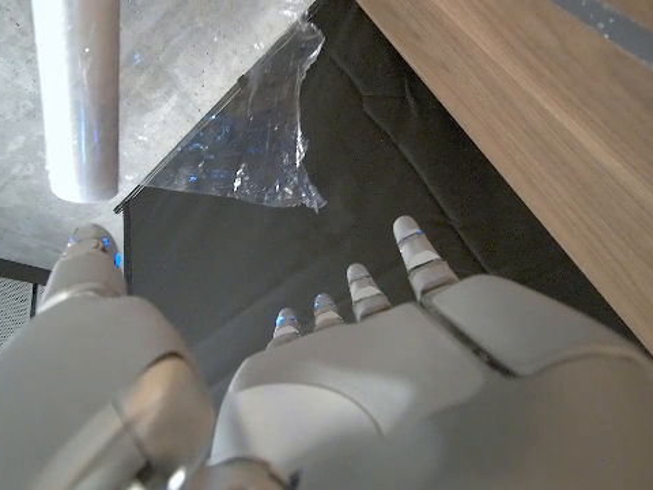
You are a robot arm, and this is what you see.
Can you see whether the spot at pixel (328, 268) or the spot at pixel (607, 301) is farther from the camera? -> The spot at pixel (328, 268).
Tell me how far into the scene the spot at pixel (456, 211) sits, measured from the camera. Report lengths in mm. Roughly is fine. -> 511 mm.
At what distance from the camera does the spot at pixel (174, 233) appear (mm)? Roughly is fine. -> 765 mm.
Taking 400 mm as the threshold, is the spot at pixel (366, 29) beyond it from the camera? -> Yes.
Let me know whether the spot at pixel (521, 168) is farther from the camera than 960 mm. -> No.
